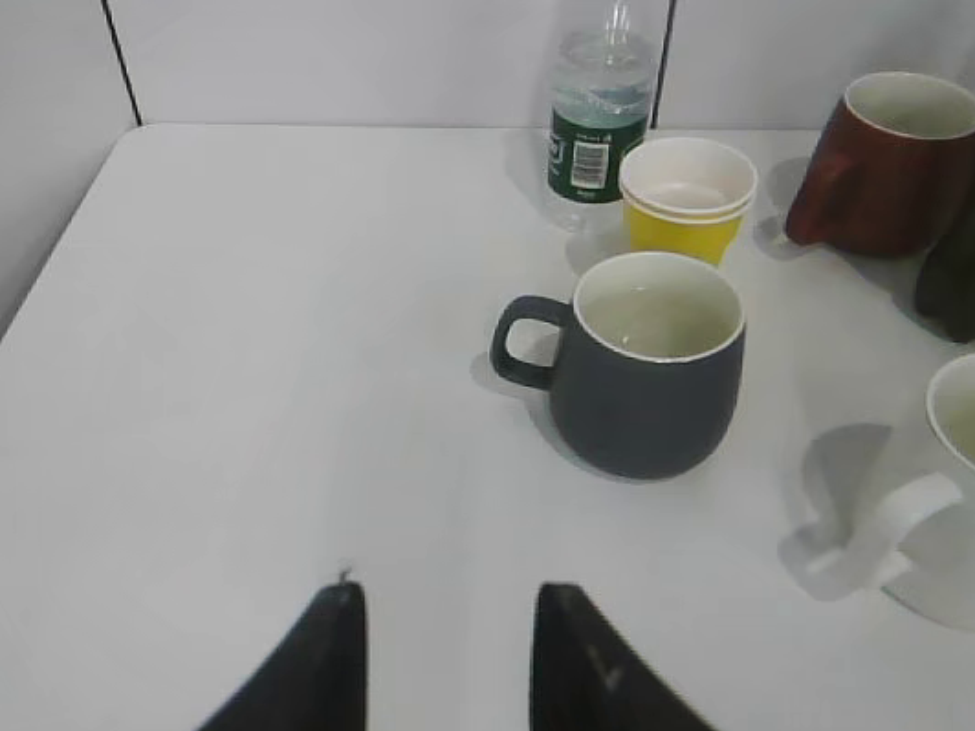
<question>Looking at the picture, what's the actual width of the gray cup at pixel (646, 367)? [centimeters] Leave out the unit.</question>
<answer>10.4</answer>
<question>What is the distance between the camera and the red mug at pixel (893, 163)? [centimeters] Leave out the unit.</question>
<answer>51.3</answer>
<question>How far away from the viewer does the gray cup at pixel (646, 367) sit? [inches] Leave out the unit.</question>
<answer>15.1</answer>
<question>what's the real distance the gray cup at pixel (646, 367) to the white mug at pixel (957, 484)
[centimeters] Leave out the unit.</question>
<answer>12.4</answer>
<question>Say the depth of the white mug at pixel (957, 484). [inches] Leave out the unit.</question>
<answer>13.7</answer>
